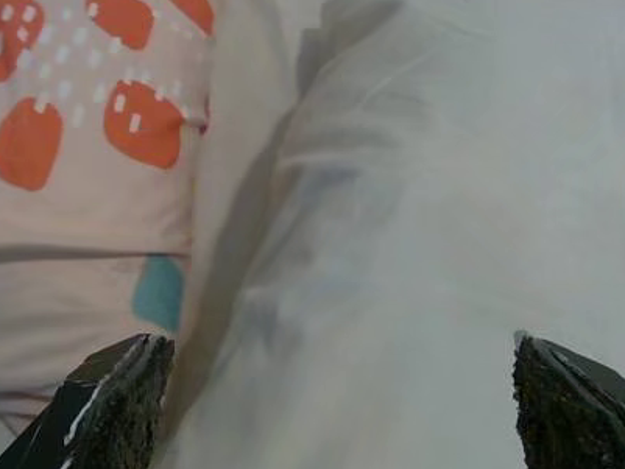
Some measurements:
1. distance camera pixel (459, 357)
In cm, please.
~26.2 centimetres.
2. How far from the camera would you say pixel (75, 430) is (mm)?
~76 millimetres.
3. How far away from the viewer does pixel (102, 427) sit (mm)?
~79 millimetres.
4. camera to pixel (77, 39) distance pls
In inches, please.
~16.3 inches.
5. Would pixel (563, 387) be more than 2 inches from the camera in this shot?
Yes.
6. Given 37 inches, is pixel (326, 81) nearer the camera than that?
Yes.
